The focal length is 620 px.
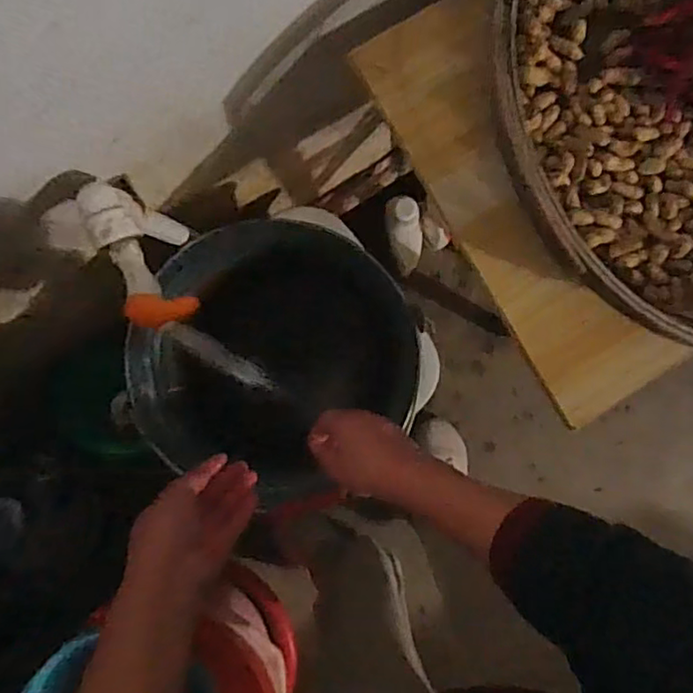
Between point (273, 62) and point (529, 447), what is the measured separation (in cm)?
97.8

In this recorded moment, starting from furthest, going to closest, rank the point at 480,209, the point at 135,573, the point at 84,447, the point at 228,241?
the point at 84,447
the point at 228,241
the point at 480,209
the point at 135,573

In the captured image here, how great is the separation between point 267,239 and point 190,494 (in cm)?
39.2

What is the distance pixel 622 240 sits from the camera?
1.670 ft

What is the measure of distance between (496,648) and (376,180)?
0.734 meters

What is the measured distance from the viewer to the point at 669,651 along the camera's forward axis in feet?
1.096

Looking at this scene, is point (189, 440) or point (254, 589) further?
point (254, 589)

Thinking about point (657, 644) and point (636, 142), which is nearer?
point (657, 644)

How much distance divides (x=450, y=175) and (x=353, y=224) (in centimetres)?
52.8

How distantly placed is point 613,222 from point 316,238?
1.440 ft

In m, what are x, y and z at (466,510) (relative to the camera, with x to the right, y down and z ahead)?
(0.096, 0.125, 0.468)

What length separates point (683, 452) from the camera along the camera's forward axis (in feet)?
4.245

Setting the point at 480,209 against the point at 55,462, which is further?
the point at 55,462

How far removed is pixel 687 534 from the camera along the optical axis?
1.301 meters

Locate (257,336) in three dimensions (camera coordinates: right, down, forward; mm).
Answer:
(-112, -16, 877)

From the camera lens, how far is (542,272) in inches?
21.45

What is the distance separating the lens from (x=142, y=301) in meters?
0.505

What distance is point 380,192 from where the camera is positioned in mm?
1044

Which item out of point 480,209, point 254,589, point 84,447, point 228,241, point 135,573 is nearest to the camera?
point 135,573

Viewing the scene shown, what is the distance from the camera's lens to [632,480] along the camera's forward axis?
1278 millimetres

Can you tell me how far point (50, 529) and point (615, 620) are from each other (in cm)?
117.8

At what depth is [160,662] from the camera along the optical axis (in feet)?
1.447

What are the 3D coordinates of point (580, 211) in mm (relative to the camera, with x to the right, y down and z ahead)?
(204, -118, 504)
